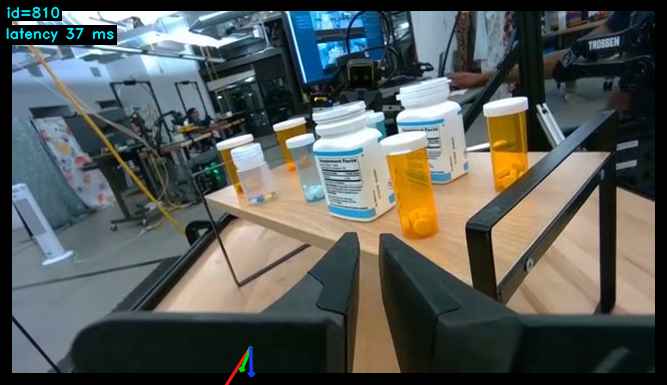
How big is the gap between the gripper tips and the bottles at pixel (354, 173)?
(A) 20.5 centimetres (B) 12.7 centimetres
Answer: (B) 12.7 centimetres
